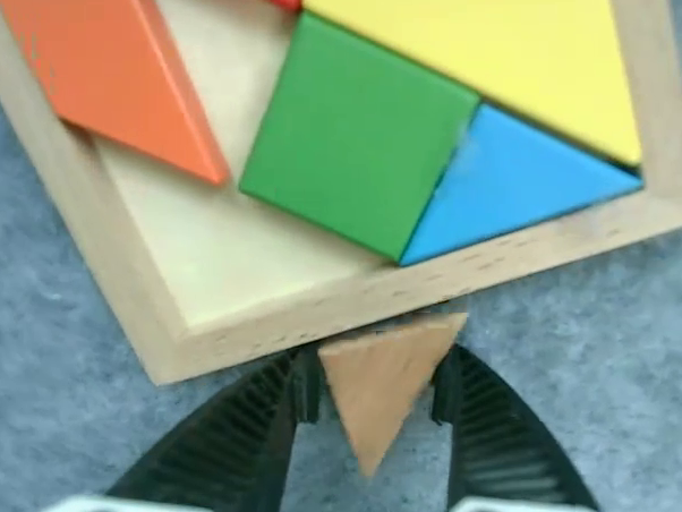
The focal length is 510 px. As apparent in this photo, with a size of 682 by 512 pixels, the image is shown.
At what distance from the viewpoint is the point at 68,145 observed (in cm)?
10.8

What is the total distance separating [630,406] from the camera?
119 mm

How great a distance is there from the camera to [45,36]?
9.9cm

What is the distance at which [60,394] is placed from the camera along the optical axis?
133 mm

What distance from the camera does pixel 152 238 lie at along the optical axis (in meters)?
0.117

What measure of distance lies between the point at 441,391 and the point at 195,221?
65mm

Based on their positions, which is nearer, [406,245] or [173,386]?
[406,245]

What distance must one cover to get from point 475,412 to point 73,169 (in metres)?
0.095

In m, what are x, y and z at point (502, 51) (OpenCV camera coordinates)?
(0.029, -0.037, 0.091)

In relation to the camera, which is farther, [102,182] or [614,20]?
[102,182]

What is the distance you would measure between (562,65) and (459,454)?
7.1 centimetres

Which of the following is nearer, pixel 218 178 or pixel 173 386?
pixel 218 178

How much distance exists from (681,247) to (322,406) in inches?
3.49

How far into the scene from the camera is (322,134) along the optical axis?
0.098 metres

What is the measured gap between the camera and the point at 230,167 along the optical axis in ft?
0.359

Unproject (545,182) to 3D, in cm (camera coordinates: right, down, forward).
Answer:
(3.9, -1.4, 9.7)

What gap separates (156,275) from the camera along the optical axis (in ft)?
0.392

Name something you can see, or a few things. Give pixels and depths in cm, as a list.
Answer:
- orange parallelogram [113, 71]: 9.9 cm
- green square [357, 139]: 9.8 cm
- yellow triangle [488, 43]: 9.1 cm
- tan triangle [386, 352]: 11.1 cm
- light blue triangle [510, 186]: 9.8 cm
- tray floor [227, 253]: 11.5 cm
